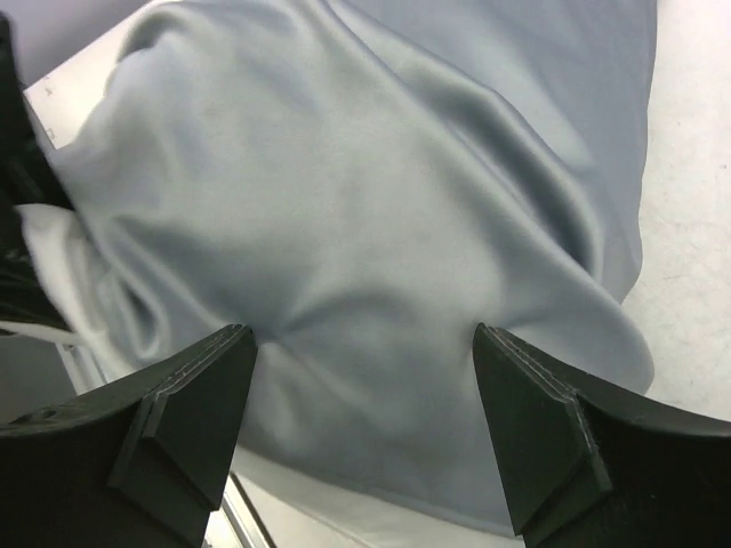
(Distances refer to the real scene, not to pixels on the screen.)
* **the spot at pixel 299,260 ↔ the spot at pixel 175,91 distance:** 3.1 inches
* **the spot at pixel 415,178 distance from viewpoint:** 5.8 inches
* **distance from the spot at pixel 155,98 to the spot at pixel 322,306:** 3.9 inches
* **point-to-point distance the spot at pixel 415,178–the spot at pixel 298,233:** 1.7 inches
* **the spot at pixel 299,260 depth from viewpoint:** 5.8 inches
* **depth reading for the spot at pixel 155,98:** 6.4 inches
